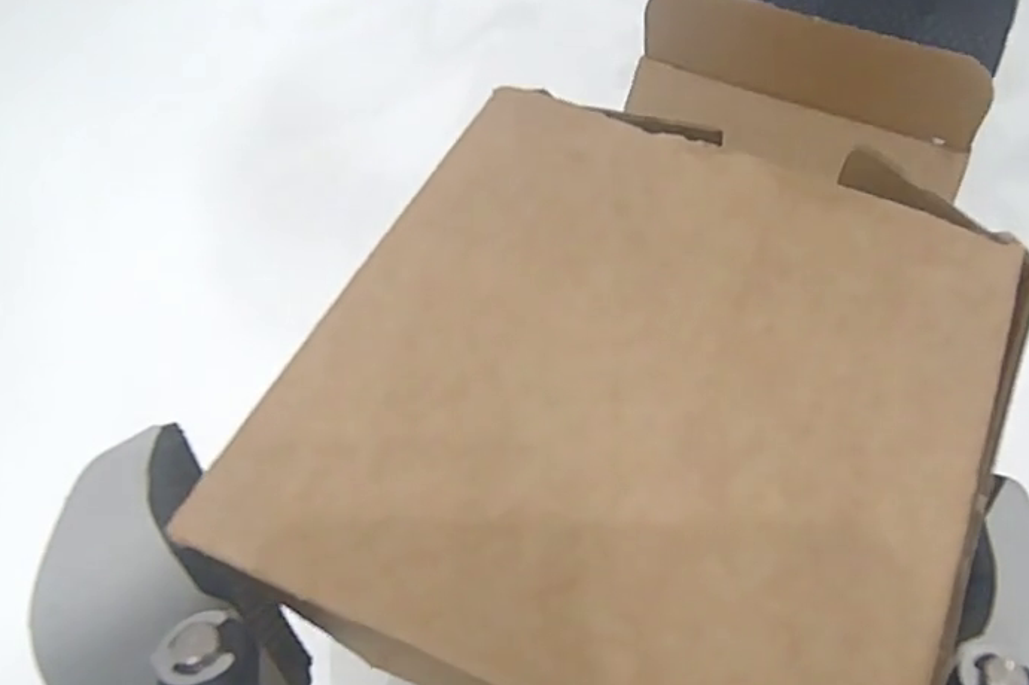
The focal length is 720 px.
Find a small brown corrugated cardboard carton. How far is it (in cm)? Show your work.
Location: (635, 448)
Edge pixels: (388, 235), (981, 502)
Span in pixels = sqrt((981 - 388)**2 + (502 - 235)**2) = 650 px
True span ~ 8.5 cm
Depth = focal length * true span / span in pixels = 720 * 8.5 / 650 = 9.4 cm
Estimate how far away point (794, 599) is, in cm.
7.9
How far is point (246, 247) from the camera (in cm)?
20.0
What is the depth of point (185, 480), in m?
0.10
